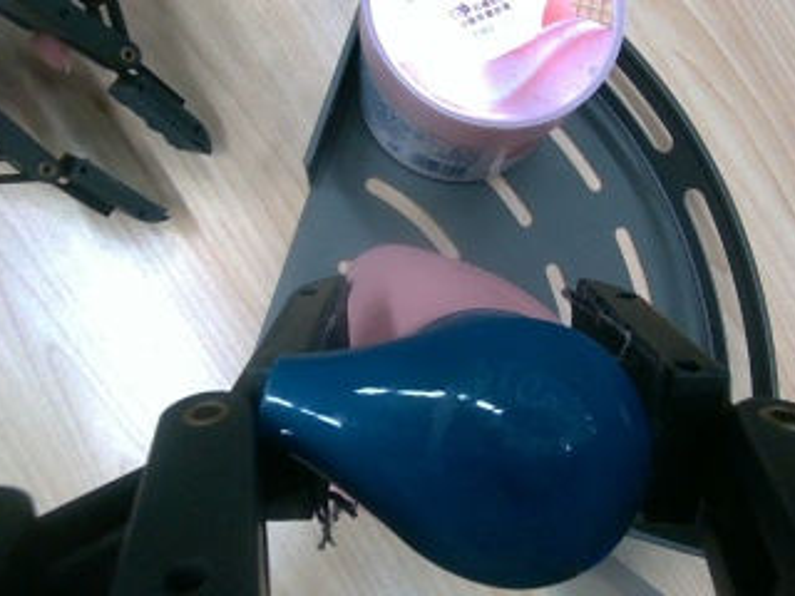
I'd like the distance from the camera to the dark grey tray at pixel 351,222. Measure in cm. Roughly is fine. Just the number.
25
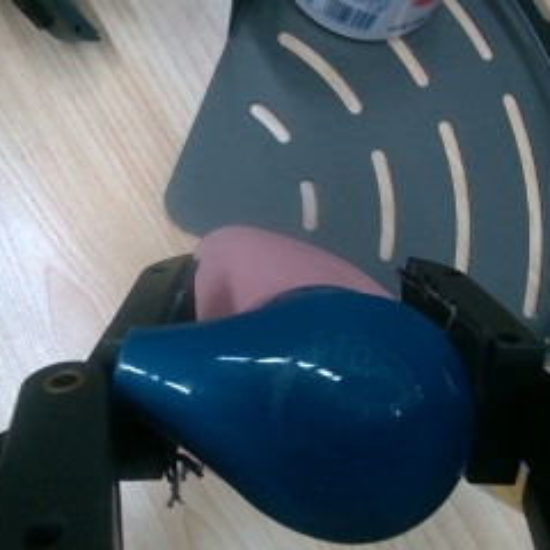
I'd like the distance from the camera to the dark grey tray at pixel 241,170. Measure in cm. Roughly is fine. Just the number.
24
